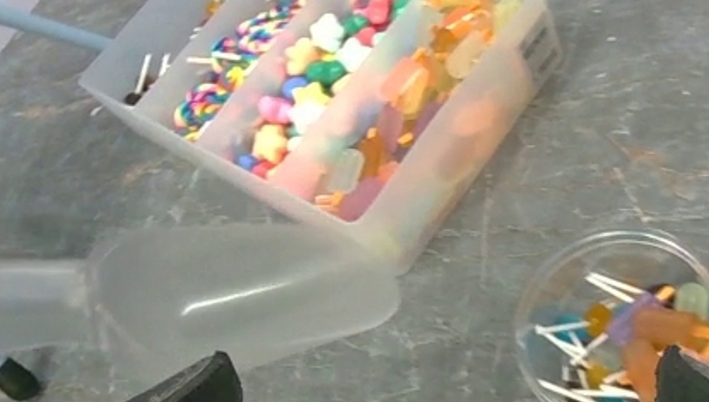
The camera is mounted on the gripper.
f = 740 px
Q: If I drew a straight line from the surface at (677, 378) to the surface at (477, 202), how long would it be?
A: about 28.4 cm
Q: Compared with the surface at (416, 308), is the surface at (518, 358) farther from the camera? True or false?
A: false
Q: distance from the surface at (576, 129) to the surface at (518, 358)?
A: about 14.9 cm
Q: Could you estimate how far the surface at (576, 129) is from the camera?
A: about 40.2 cm
